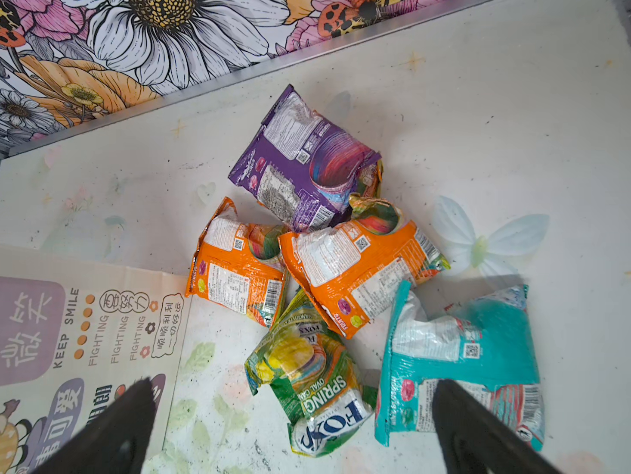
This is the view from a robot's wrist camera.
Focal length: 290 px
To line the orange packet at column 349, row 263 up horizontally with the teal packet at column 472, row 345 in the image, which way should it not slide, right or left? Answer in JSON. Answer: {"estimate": "left"}
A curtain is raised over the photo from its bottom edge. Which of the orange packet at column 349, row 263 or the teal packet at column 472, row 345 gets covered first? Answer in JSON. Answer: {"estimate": "the teal packet"}
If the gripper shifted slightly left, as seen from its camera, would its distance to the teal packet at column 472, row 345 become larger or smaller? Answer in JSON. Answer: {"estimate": "larger"}
